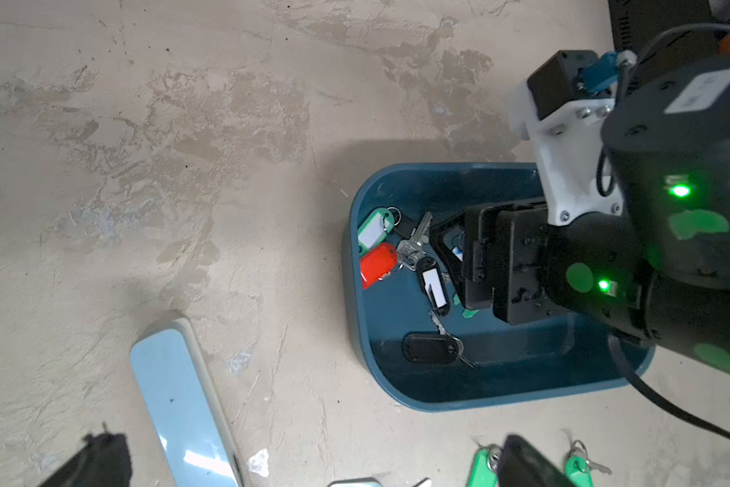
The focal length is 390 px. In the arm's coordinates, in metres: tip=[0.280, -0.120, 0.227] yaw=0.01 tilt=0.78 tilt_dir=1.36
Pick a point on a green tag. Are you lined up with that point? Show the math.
Green tag: pixel (481, 480)
Spot straight below the gripper: (256, 390)
Offset right in the image ≈ 0.181 m
Offset up in the image ≈ -0.067 m
Image right, in the arm's axes = (cos(yaw), sin(yaw)) = (cos(0.01), sin(0.01)) = (1.000, 0.010)
Image up, in the arm's axes = (-sin(yaw), cos(yaw)) = (-0.010, 1.000)
Move = offset right · image right + offset up · image up = 0.181 · (1.000, 0.010) + (-0.067) · (-0.010, 1.000) = (0.182, -0.065) m
Goal = tip + move = (0.280, -0.120) + (0.182, -0.065) = (0.462, -0.185) m
Distance to move = √(0.182² + (-0.065)²) = 0.193 m
Lined up (within 0.02 m)? 0.193 ≥ 0.02, so no
